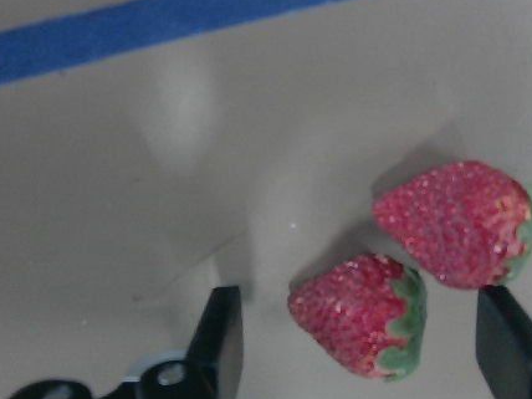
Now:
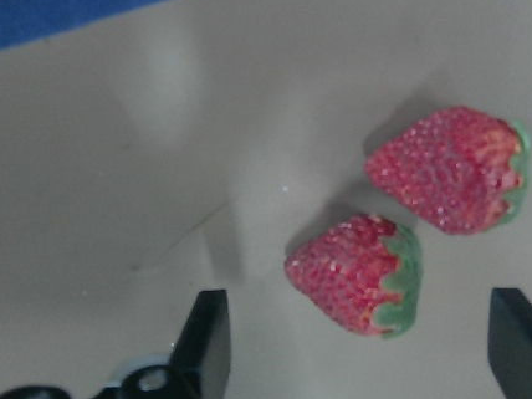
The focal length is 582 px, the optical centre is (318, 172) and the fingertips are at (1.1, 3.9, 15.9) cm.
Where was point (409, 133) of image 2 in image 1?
[421, 183]
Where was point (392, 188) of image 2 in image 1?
[397, 236]
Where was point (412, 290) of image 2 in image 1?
[416, 335]
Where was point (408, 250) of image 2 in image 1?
[415, 294]
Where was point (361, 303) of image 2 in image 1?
[365, 346]
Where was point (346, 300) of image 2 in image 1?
[351, 342]
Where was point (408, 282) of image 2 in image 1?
[413, 327]
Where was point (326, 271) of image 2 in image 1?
[331, 311]
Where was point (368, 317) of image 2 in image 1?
[372, 360]
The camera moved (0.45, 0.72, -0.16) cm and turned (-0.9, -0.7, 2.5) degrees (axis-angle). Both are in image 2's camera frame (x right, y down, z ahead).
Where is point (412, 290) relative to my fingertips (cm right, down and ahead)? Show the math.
In image 1: (416, 335)
Lens distortion: small
Corrected for the turn = (416, 335) rotated by (0.9, 0.7, -2.5) degrees = (430, 321)
Parallax in y = 321 - 290 = 31 px
Pixels from centre = 321 - 172 = 149 px
Depth = (focal length * move down - pixels from centre * move ahead) / parallax = (582 * 0.72 - 149 * (-0.16)) / 31 = (419.04 - (-23.84)) / 31 = 442.88 / 31 = 14.3 cm
Right of the camera = (x - centre x) * depth / focal length = (412 - 318) * 14.3 / 582 = 2.3 cm
Down from the camera = (y - centre y) * depth / focal length = (290 - 172) * 14.3 / 582 = 2.9 cm
Offset = (right, down, depth) - fingertips = (2.3, 2.9, 14.3) - (1.1, 3.9, 15.9) = (1.2, -1.0, -1.6) cm
Between the fingers? maybe
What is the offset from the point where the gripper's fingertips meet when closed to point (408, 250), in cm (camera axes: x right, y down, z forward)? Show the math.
In image 1: (415, 294)
Lens distortion: small
Corrected for the turn = (415, 294) rotated by (0.9, 0.7, -2.5) degrees = (427, 280)
Parallax in y = 280 - 250 = 30 px
Pixels from centre = 280 - 172 = 108 px
Depth = (focal length * move down - pixels from centre * move ahead) / parallax = (582 * 0.72 - 108 * (-0.16)) / 30 = (419.04 - (-17.28)) / 30 = 436.32 / 30 = 14.5 cm
Right of the camera = (x - centre x) * depth / focal length = (408 - 318) * 14.5 / 582 = 2.2 cm
Down from the camera = (y - centre y) * depth / focal length = (250 - 172) * 14.5 / 582 = 1.9 cm
Offset = (right, down, depth) - fingertips = (2.2, 1.9, 14.5) - (1.1, 3.9, 15.9) = (1.1, -2.0, -1.4) cm
Between the fingers? no
